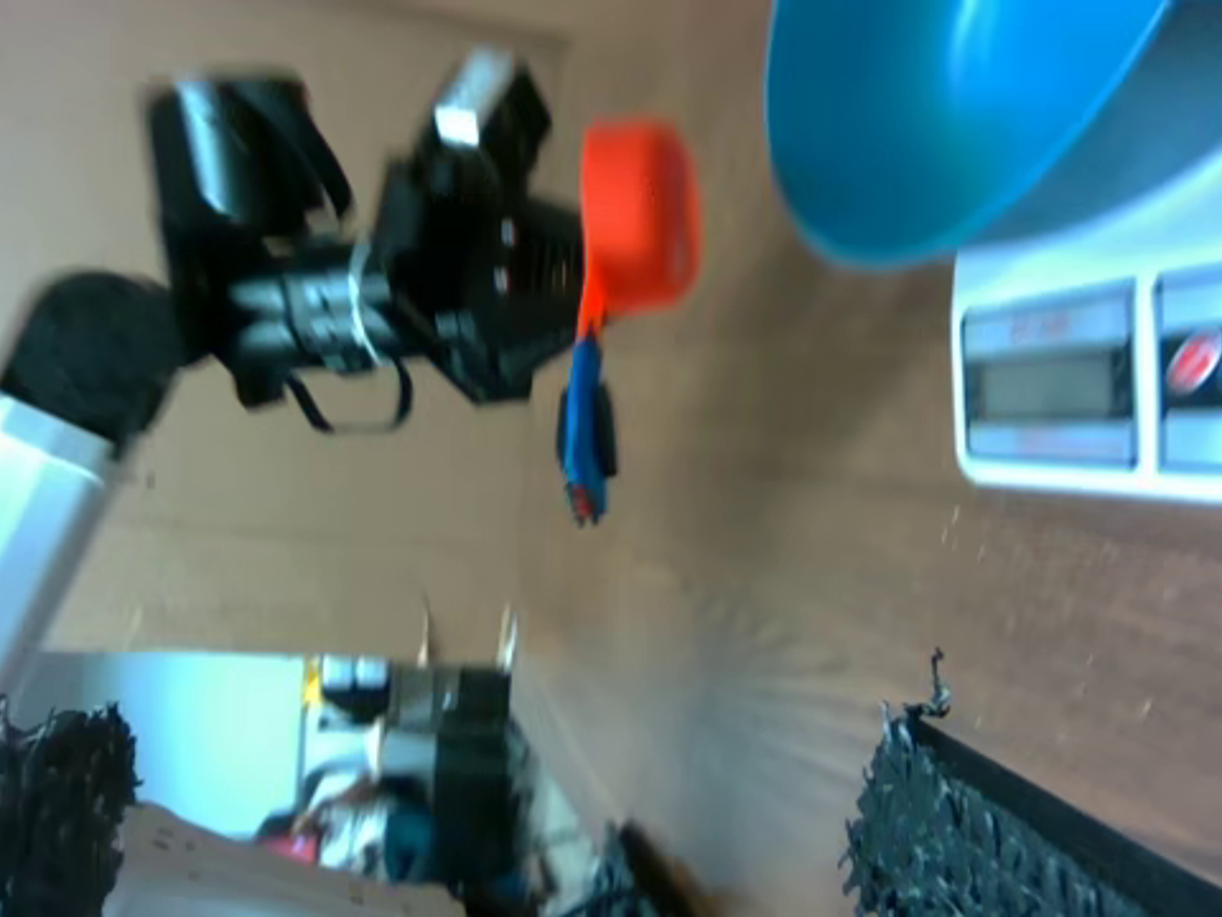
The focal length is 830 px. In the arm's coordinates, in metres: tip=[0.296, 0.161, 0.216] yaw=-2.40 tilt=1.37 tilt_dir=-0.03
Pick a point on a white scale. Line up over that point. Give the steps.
White scale: at (1136, 319)
Going straight down, the gripper lands: right of the picture
Gap right in the picture ≈ -0.057 m
Gap up in the picture ≈ 0.116 m
Picture right, in the arm's axes = (cos(yaw), sin(yaw)) = (cos(-2.40), sin(-2.40)) = (-0.737, -0.675)
Picture up, in the arm's axes = (-sin(yaw), cos(yaw)) = (0.675, -0.737)
Move = gap right × picture right + gap up × picture up = -0.057 × (-0.737, -0.675) + 0.116 × (0.675, -0.737) = (0.120, -0.047) m
New position = tip + move = (0.296, 0.161) + (0.120, -0.047) = (0.416, 0.114) m
Distance to move = √(0.120² + (-0.047)²) = 0.129 m
Already lined up (within 0.02 m)? 0.129 ≥ 0.02, so no
